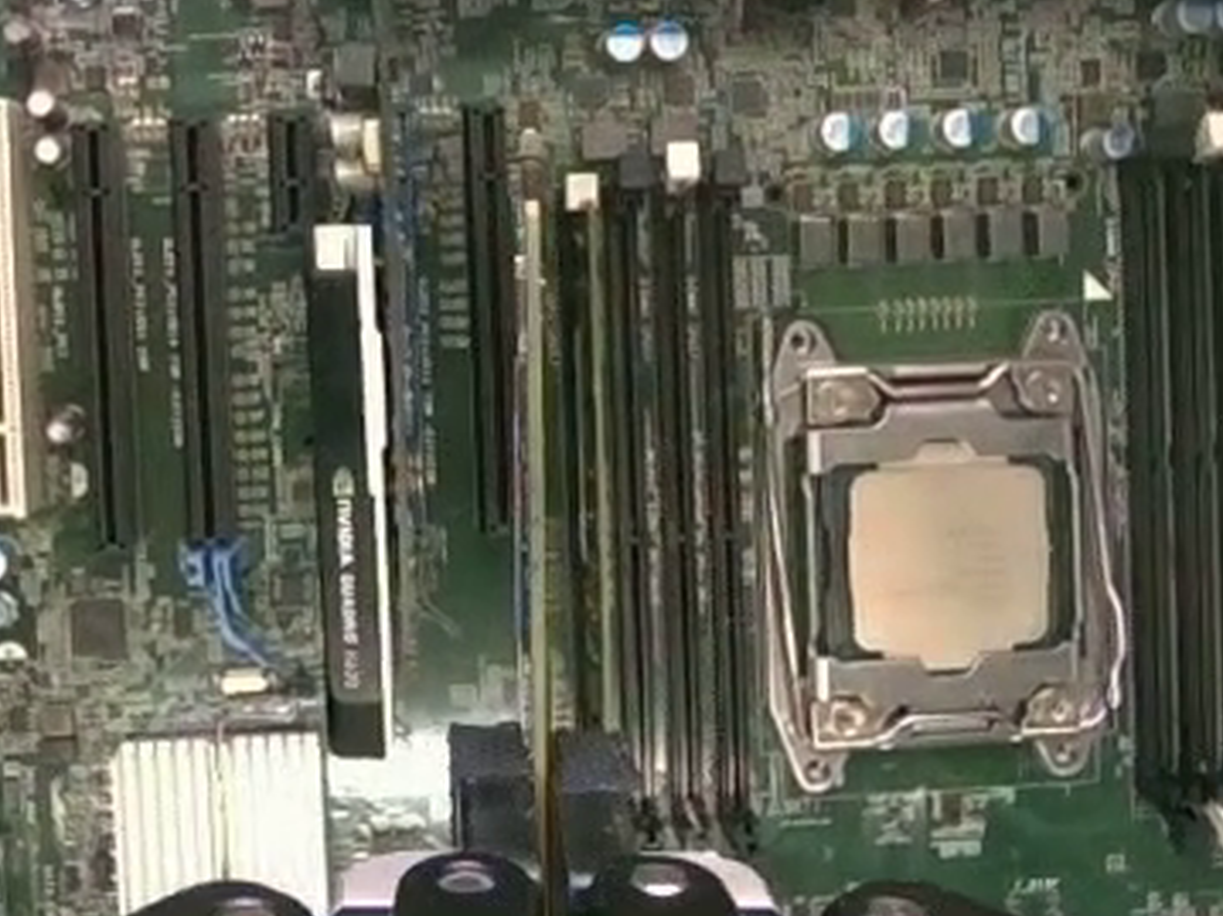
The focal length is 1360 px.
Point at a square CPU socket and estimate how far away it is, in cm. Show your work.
Pixel: (948, 563)
Endpoints: (948, 454), (948, 669)
Size in pixels = 669 - 454 = 215 px
True size ≈ 4.7 cm
Distance from the camera = focal length · true size / size in pixels = 1360 · 4.7 / 215 = 29.7 cm
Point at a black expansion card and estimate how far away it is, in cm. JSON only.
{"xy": [355, 495], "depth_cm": 22.1}
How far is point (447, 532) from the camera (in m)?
0.29
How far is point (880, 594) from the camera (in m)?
0.29
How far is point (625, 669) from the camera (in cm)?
29.0
